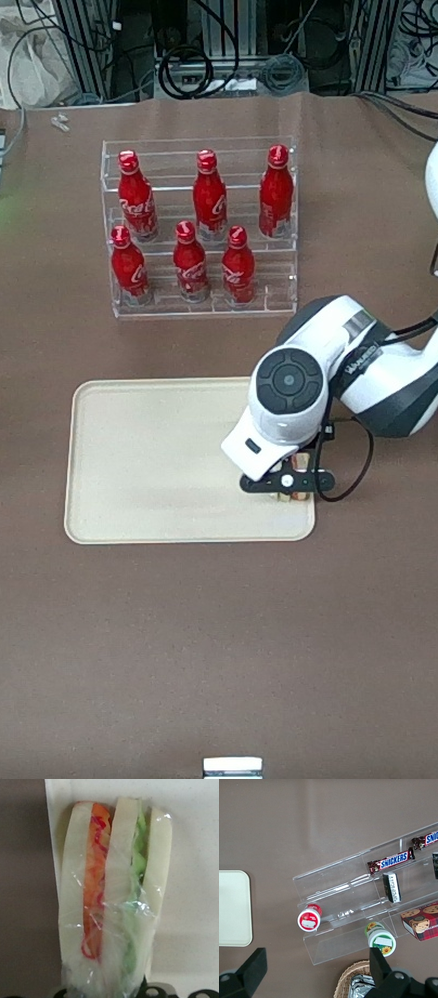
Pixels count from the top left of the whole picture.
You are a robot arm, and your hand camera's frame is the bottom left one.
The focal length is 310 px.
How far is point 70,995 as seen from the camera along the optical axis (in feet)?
0.394

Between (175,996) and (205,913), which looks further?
(205,913)

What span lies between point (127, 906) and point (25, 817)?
85 millimetres

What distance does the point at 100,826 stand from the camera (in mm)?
150

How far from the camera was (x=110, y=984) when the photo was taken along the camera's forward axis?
116 mm

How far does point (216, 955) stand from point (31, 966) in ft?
0.394

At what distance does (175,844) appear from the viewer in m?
0.167

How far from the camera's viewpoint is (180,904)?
18.0 centimetres

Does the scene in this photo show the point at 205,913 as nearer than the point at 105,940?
No

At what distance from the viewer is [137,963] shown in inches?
4.82

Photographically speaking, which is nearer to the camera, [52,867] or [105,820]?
[105,820]

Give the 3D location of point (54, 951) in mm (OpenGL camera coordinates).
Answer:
(-34, -40, -208)

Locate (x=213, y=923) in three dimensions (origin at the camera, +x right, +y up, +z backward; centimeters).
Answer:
(6.3, -2.1, -18.0)

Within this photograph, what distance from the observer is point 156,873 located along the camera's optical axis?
5.83 inches

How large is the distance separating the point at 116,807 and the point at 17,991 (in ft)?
0.469

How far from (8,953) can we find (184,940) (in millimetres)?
114

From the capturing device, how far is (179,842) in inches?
6.56
